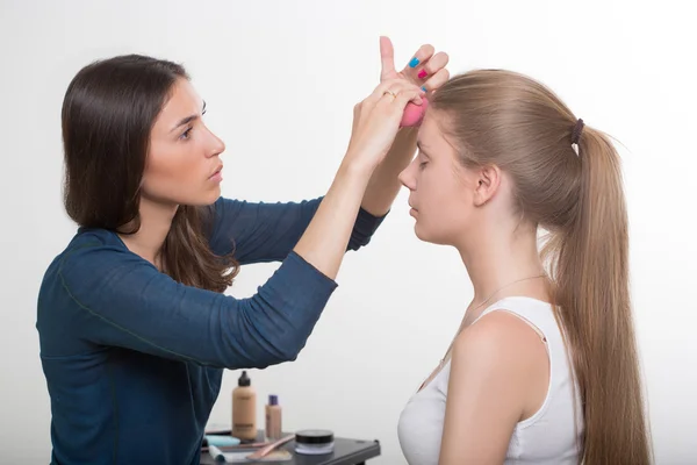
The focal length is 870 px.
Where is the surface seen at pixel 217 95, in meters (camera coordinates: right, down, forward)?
(-0.46, -0.48, 3.07)

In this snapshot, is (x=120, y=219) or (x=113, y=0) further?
(x=113, y=0)

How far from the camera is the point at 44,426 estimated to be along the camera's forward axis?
9.84ft

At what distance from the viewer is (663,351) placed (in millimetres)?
2877

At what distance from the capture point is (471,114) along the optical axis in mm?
1320

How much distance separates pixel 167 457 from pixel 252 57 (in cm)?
191

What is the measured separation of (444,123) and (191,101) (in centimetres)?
42

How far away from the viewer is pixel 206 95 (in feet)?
10.1

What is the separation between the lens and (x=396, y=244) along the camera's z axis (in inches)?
117

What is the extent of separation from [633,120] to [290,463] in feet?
5.34

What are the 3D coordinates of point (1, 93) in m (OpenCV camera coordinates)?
(-1.21, -0.48, 3.03)

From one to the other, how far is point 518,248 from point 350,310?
1.70m

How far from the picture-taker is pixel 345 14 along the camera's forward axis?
9.90 ft

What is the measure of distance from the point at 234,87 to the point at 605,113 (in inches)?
50.1

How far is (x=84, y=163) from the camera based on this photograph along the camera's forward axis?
141 centimetres

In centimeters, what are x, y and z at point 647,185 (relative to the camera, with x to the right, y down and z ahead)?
(98, -15, 286)

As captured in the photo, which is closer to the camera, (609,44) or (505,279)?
(505,279)

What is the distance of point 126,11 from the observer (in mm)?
3092

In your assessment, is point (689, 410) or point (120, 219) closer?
point (120, 219)

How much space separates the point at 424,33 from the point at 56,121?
4.30ft

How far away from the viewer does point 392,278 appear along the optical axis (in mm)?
2965
